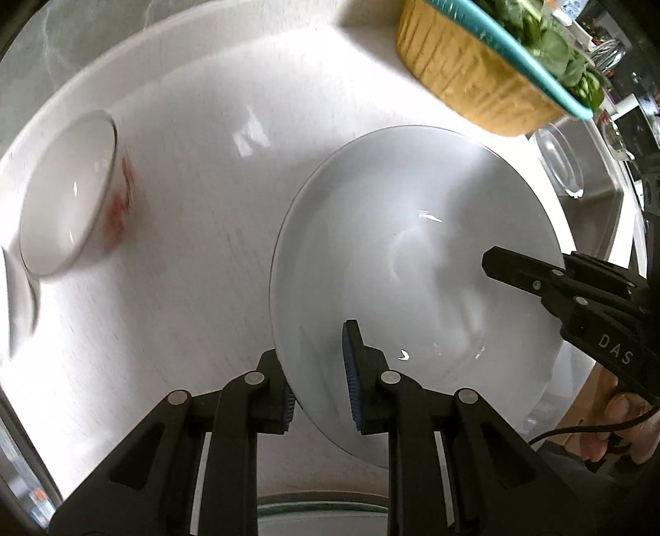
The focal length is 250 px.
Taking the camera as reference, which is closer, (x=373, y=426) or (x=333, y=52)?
(x=373, y=426)

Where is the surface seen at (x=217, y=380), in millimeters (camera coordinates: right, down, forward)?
(-60, 66, 124)

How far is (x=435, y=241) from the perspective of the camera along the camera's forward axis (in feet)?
0.470

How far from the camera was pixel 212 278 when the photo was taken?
13.1cm

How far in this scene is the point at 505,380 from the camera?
117mm

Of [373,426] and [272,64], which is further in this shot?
[272,64]

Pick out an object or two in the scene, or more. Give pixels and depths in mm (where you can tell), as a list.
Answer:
- red-patterned white bowl (69,197)
- round white plate (412,264): 142 mm

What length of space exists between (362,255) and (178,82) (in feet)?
0.653

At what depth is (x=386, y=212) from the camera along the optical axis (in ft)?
0.435

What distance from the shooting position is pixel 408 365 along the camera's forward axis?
0.431 feet

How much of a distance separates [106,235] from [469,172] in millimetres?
229

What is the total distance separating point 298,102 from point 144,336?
0.607ft

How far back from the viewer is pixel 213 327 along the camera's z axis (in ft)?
0.419

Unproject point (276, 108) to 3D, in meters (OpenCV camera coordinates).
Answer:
(-0.032, -0.107, 0.148)

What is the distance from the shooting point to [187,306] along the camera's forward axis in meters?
0.128

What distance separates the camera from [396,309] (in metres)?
0.137

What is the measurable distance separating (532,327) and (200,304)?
0.205 m

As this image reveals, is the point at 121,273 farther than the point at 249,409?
Yes
